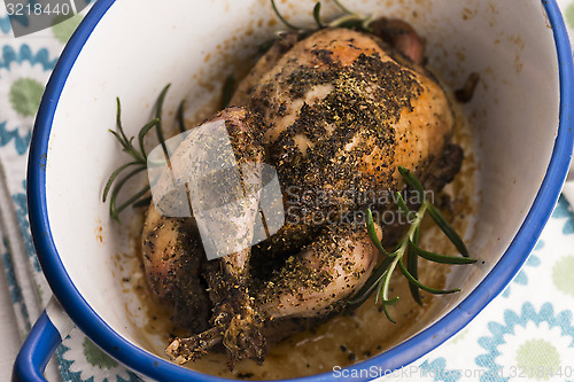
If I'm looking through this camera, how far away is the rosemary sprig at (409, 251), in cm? 44.6 cm
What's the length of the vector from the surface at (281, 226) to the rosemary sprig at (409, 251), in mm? 65 mm
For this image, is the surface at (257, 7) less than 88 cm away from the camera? yes
